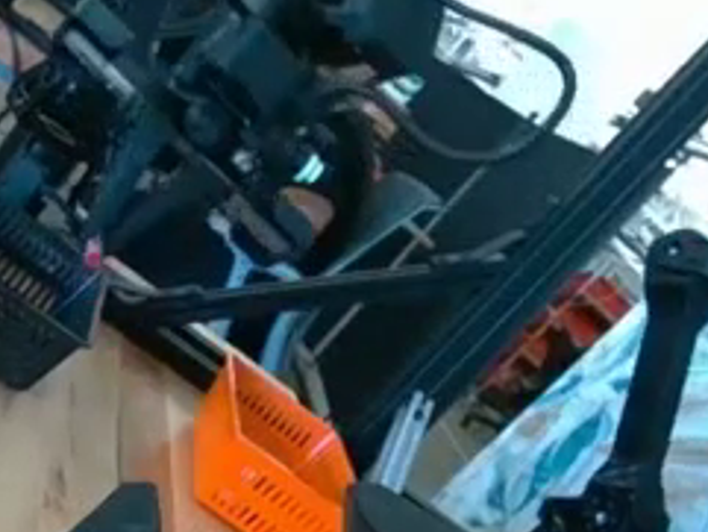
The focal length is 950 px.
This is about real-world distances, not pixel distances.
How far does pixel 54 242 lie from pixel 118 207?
16.8 cm

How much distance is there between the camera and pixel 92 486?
19.90 inches

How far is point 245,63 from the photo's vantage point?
1.623ft

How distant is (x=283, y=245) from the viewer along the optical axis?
21.62 inches

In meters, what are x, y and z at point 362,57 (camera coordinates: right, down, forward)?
(0.001, -0.110, 0.529)

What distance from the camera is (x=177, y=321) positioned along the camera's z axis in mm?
772

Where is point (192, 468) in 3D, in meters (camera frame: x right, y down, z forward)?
(-0.110, 0.137, 0.628)

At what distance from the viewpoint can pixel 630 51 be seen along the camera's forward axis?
415.0cm

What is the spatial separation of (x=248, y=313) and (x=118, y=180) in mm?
280

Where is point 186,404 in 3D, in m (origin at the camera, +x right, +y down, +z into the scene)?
(-0.131, 0.107, 0.725)

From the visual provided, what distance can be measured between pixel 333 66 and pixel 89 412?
0.842 feet

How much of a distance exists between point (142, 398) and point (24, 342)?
167 mm

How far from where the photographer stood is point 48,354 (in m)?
0.516

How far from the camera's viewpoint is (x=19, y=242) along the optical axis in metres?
0.638

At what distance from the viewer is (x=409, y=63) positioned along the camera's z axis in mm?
534

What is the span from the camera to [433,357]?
80.4 centimetres
